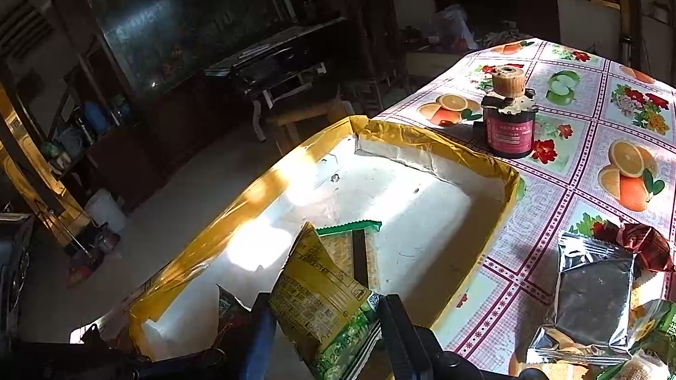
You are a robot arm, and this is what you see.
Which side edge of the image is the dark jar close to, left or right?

right

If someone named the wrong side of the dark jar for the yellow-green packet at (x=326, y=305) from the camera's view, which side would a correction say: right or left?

left

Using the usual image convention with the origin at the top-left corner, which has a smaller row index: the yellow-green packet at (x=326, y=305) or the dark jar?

the dark jar

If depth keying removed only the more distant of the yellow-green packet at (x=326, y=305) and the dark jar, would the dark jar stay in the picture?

no

